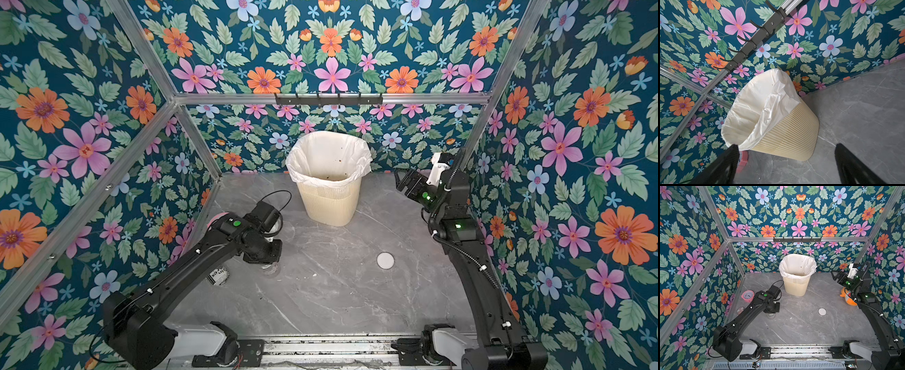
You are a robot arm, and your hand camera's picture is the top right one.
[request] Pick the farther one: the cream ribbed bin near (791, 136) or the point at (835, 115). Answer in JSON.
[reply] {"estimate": "point at (835, 115)"}
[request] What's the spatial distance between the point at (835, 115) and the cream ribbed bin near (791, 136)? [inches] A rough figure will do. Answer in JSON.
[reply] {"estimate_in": 9}
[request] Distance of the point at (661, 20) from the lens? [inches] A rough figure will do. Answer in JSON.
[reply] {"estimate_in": 17}
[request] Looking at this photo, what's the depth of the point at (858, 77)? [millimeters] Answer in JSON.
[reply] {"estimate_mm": 466}
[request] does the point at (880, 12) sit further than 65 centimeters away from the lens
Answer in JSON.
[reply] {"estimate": false}
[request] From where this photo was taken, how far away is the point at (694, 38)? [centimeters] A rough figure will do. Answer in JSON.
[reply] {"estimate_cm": 48}
